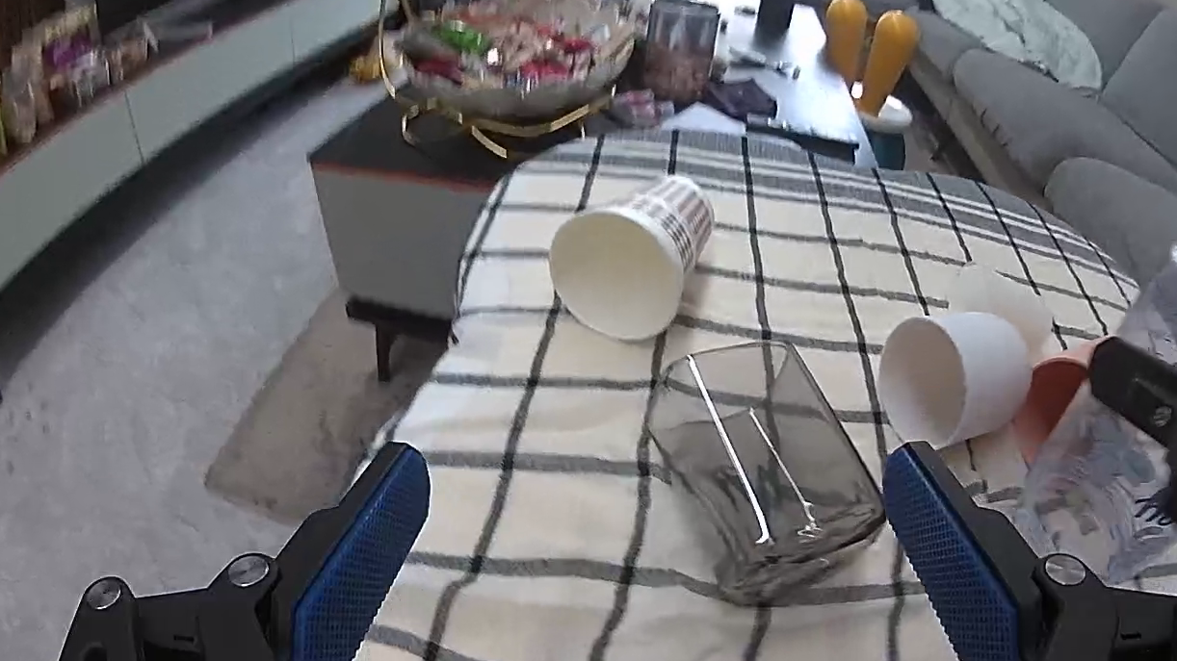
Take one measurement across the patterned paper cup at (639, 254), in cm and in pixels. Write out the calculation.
Physical size ≈ 7.0 cm
Edges: (563, 222), (690, 276)
Size in the image = √((690 − 563)² + (276 − 222)²) = 138 px
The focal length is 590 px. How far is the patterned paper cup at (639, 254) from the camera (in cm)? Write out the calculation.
Depth = focal length × physical size ÷ size in the image = 590 × 7.0 ÷ 138 = 29.9 cm
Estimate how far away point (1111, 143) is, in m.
1.09
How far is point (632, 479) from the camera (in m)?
0.26
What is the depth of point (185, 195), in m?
1.21
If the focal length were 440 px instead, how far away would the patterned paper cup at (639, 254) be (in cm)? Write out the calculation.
Depth = focal length × physical size ÷ size in the image = 440 × 7.0 ÷ 138 = 22.3 cm
